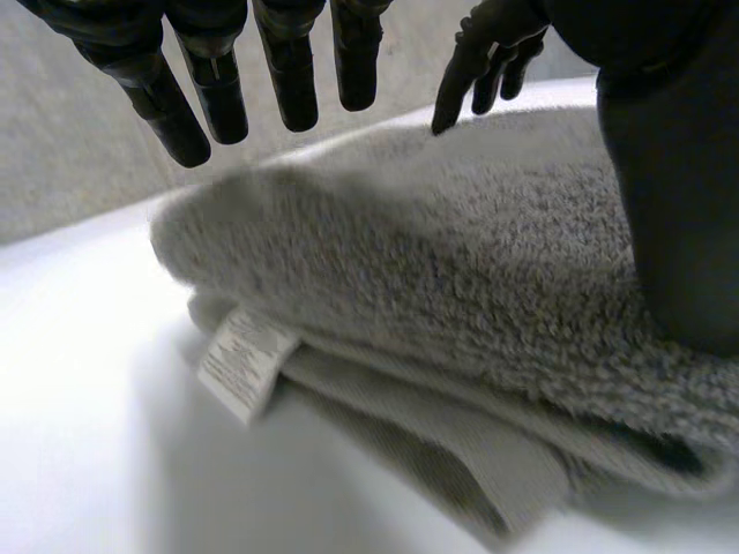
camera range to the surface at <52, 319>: 34.9 cm.
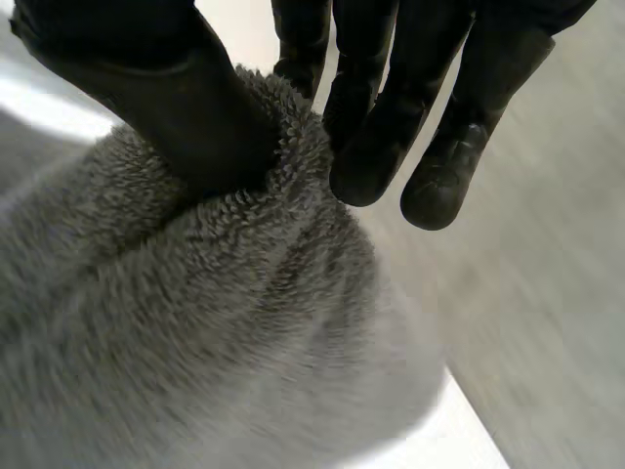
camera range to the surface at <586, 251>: 51.6 cm.
